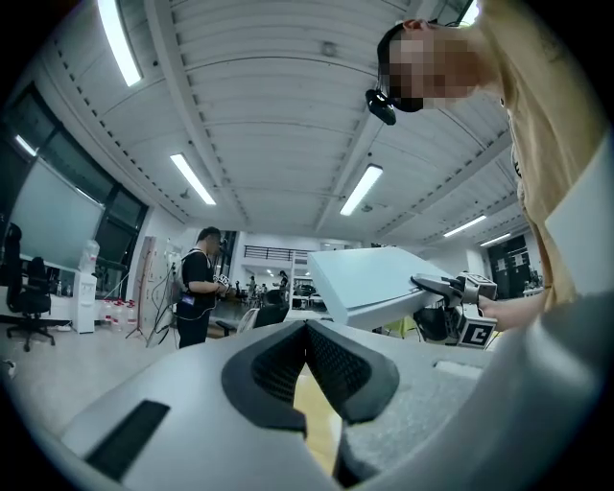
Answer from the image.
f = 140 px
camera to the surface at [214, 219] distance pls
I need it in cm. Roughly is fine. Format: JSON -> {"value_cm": 370}
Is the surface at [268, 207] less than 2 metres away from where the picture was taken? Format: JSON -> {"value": false}
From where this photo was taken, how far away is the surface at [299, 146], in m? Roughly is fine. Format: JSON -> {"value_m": 1.74}
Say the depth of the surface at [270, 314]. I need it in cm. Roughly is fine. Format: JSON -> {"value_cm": 128}
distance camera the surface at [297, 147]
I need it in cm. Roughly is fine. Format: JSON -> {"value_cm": 176}
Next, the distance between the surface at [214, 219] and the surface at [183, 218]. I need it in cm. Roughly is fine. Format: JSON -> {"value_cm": 91}
